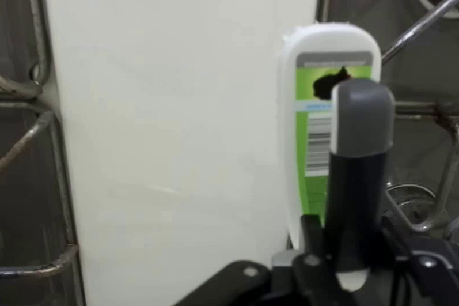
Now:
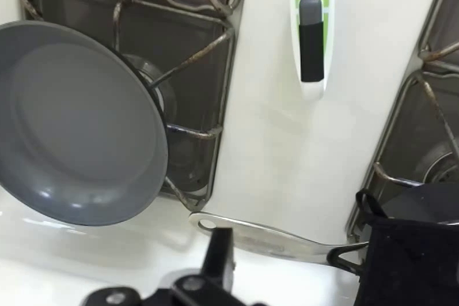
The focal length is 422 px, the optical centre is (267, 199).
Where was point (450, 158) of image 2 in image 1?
[381, 203]
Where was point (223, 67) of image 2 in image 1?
[53, 165]
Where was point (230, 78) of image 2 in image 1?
[67, 178]
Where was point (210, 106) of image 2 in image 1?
[51, 221]
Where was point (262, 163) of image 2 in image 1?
[149, 274]
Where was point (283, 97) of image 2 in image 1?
[153, 185]
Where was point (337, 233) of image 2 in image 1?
out of view
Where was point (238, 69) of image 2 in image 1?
[76, 164]
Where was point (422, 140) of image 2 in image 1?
hidden
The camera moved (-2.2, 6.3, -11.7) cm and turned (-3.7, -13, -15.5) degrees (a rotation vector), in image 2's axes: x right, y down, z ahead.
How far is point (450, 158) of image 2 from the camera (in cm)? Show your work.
Match in image 1: (381, 203)
Lens distortion: small
Without the rotation = (381, 203) rotated by (3.7, 13, 15.5) degrees = (489, 222)
Parallax in y = 222 - 158 = 64 px
Pixels from centre = 222 - 199 = 23 px
Depth = (focal length × move down - pixels from centre × move ahead) / parallax = (422 × 6.3 - 23 × (-11.7)) / 64 = (2658.6 - (-269.1)) / 64 = 2927.7 / 64 = 45.7 cm
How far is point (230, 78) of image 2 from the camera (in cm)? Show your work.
Match in image 1: (67, 178)
Lens distortion: small
Without the rotation = (67, 178) rotated by (3.7, 13, 15.5) degrees = (188, 116)
Parallax in x = 188 - 230 = -42 px
Pixels from centre = 188 - 267 = -79 px
Depth = (focal length × move right - pixels from centre × move ahead) / parallax = (422 × (-2.2) - (-79) × (-11.7)) / (-42) = (-928.4 - 924.3) / (-42) = -1852.7 / (-42) = 44.1 cm
